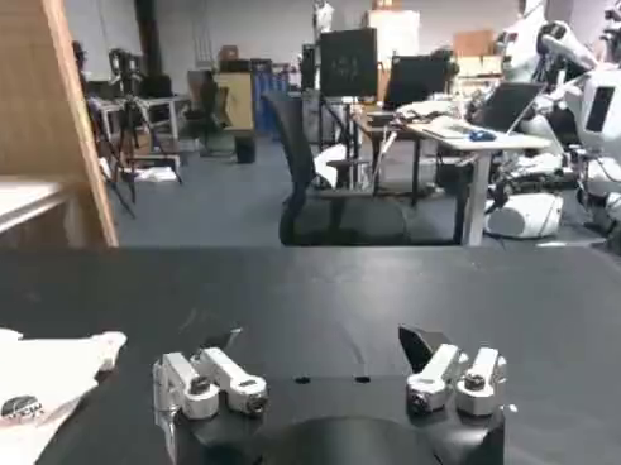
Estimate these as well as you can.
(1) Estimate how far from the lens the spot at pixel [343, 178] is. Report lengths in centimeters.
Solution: Roughly 207.5 centimeters.
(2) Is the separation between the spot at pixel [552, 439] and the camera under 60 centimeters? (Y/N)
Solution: Y
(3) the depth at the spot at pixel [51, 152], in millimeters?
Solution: It's 1370 millimeters away.
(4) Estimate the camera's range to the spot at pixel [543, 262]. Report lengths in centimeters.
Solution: It's roughly 59.3 centimeters from the lens.
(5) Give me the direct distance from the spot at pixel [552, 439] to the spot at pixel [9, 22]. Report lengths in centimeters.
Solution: Looks like 165.3 centimeters.
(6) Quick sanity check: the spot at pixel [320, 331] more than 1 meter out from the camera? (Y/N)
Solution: N
